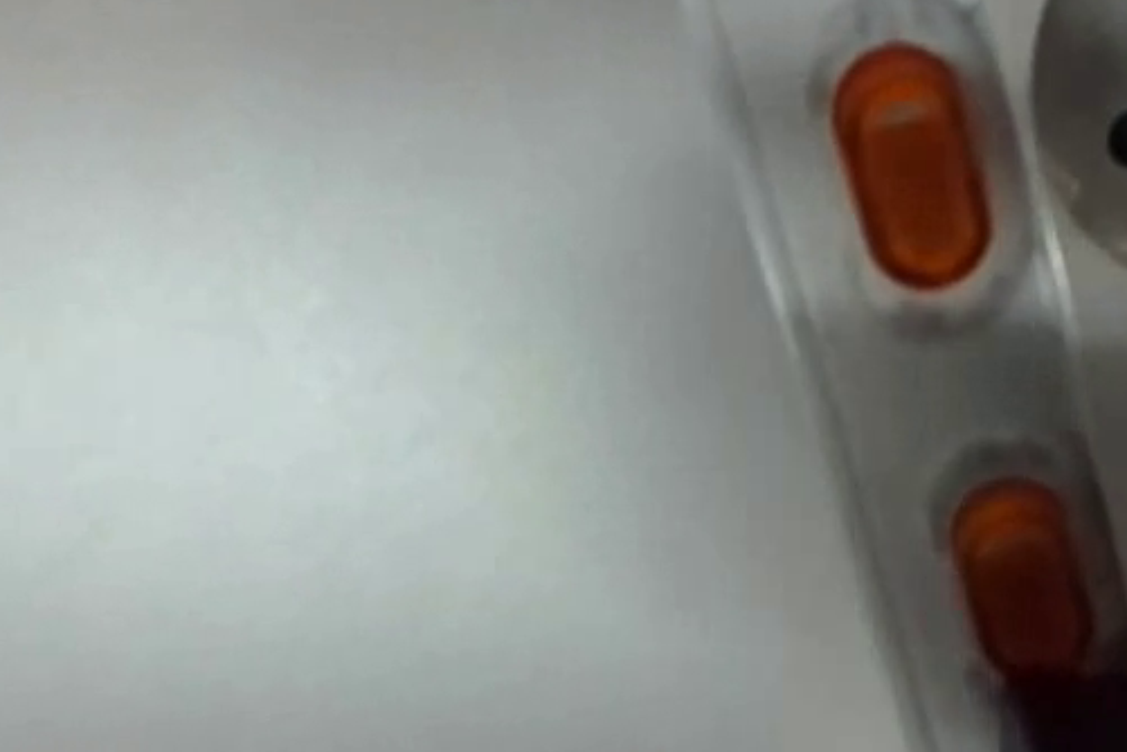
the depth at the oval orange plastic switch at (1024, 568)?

Looks like 163 mm.

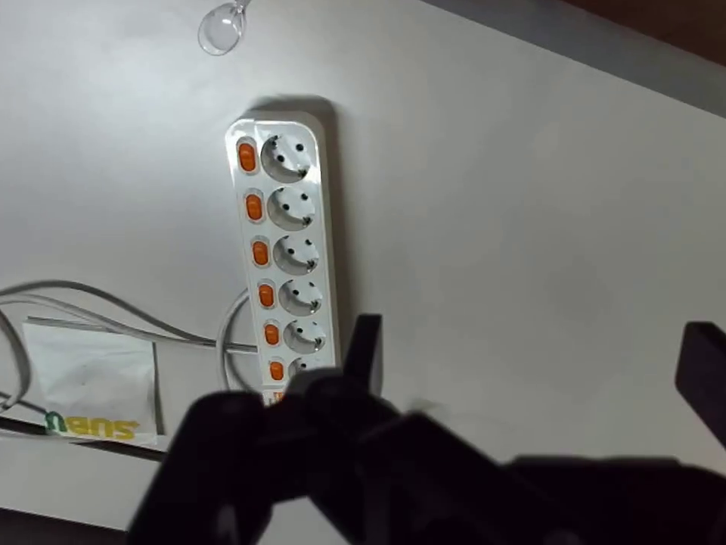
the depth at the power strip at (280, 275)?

Looks like 489 mm.

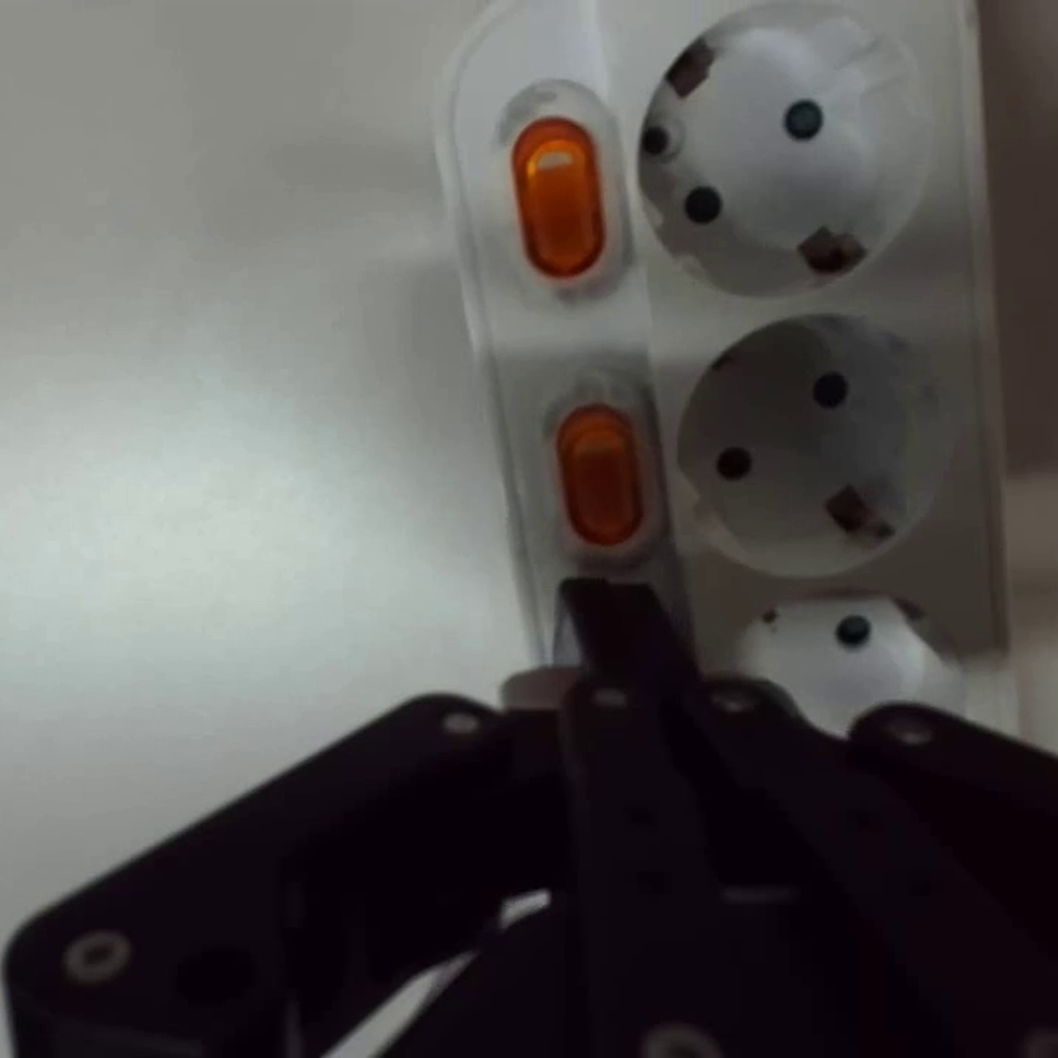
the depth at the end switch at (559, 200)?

Looks like 156 mm.

